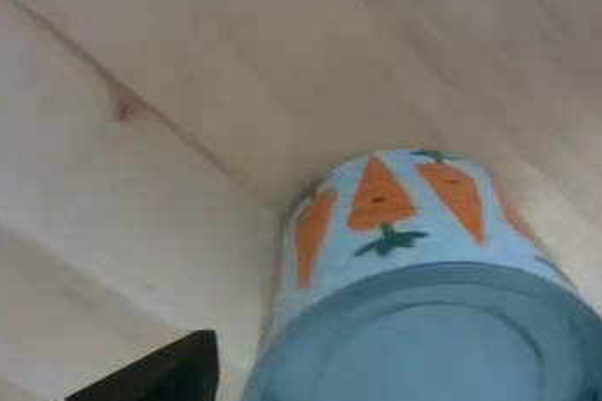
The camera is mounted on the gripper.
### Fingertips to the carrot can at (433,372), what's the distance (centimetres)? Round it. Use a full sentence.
The carrot can at (433,372) lies roughly 1 centimetre from the fingertips.

